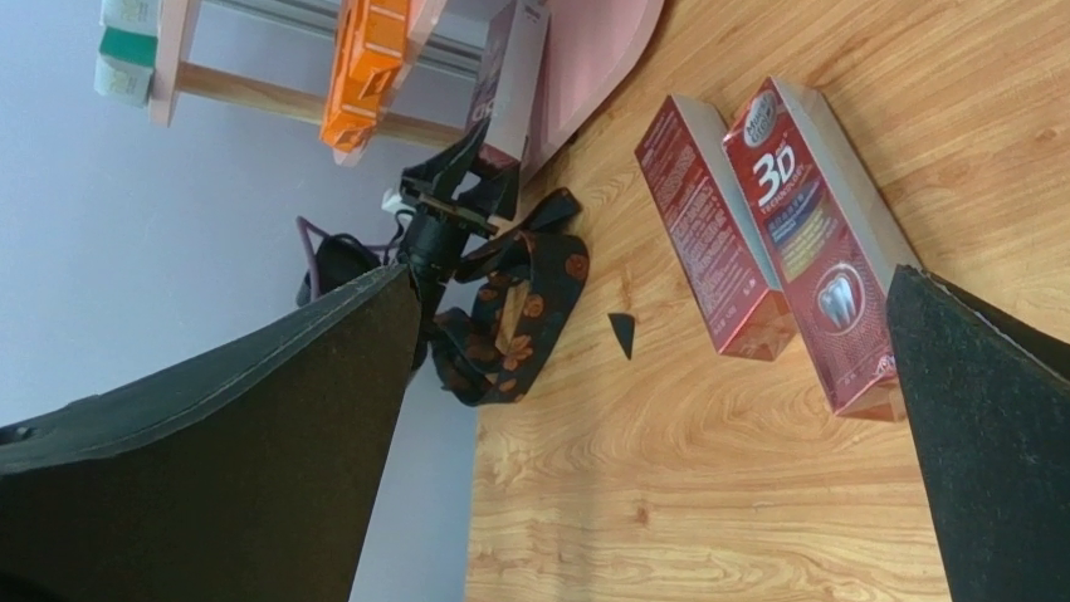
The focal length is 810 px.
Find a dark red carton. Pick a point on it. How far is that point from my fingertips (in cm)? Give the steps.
Where the fingertips would meet: at (647, 289), depth ≈ 14.9 cm
Dark red carton: at (826, 225), depth ≈ 41.0 cm
Forward = object depth - fingertip depth = 41.0 - 14.9 = 26.1 cm
Right of the fingertips ≈ 8.9 cm
Down from the fingertips ≈ -0.2 cm
Total distance = sqrt(forward^2 + right^2 + down^2) = sqrt(26.1^2 + 8.9^2 + (-0.2)^2) = 27.6 cm
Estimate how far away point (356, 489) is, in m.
0.122
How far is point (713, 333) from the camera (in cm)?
46.8
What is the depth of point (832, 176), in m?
0.415
